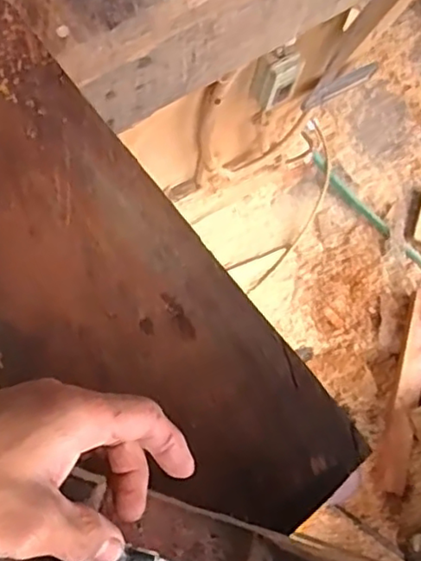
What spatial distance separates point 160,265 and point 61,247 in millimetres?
83

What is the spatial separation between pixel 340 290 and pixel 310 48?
0.572 metres

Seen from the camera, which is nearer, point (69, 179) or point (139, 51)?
point (69, 179)

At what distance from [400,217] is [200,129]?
0.664 metres

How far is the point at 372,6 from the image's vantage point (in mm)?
1084

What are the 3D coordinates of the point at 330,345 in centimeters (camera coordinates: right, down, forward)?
(26.2, 15.1, 144.6)

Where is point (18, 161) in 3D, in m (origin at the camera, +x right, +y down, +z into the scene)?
(-0.167, -0.102, 0.516)

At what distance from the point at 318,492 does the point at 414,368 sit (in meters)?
1.038

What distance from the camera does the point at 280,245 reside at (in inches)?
59.04

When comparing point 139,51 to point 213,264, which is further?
point 139,51

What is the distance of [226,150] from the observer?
1.267 meters

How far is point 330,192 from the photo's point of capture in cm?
155.2

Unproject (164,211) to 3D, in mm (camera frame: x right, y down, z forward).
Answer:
(-41, -57, 513)

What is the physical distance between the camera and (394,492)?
52.97 inches

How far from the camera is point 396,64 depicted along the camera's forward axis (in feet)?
5.620

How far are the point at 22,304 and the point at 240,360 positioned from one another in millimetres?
178

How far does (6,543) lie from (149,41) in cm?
62.1

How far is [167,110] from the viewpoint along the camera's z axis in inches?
42.80

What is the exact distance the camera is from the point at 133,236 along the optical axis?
506 millimetres

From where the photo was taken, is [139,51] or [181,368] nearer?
[181,368]

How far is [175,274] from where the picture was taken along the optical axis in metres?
0.498
